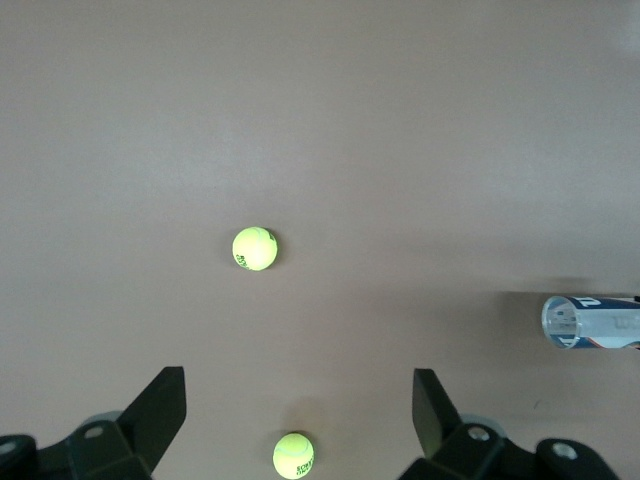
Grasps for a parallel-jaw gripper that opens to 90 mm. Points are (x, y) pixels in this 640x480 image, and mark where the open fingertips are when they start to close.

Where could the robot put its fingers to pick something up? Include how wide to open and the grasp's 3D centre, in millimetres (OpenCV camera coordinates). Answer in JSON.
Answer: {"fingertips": [[240, 225], [272, 269]], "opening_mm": 85, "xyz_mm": [-104, 6, 605]}

